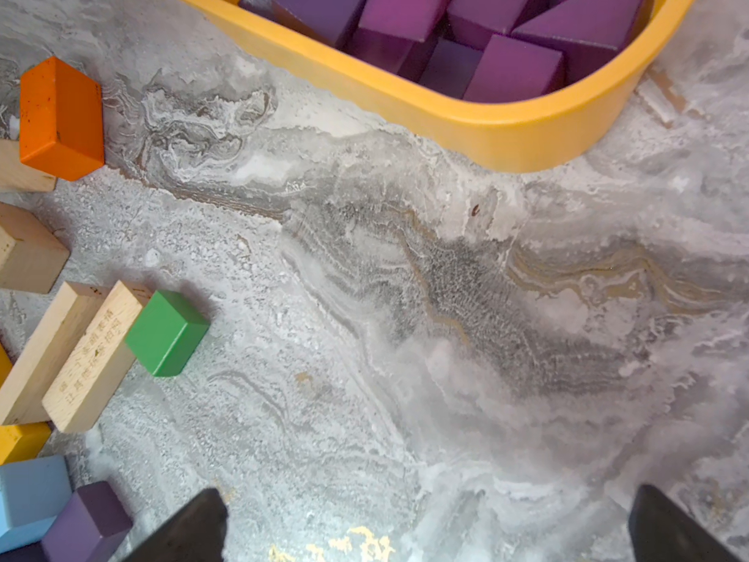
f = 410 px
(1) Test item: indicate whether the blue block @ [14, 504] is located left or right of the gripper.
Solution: The blue block @ [14, 504]? left.
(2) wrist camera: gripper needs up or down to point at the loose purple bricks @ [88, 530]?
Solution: Down.
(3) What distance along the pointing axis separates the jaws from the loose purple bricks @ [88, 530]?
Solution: That'd be 6.1 centimetres.
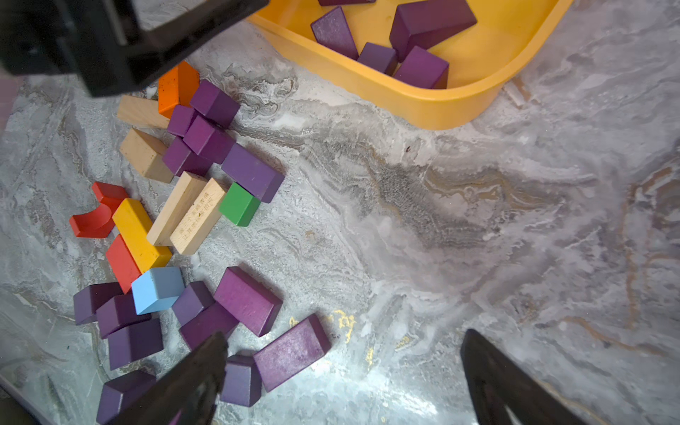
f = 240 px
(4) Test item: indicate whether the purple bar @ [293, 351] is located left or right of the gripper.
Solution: The purple bar @ [293, 351]? left.
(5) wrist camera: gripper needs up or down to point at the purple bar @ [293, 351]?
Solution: Down.
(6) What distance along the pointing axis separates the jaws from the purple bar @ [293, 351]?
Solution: That'd be 5.7 centimetres.
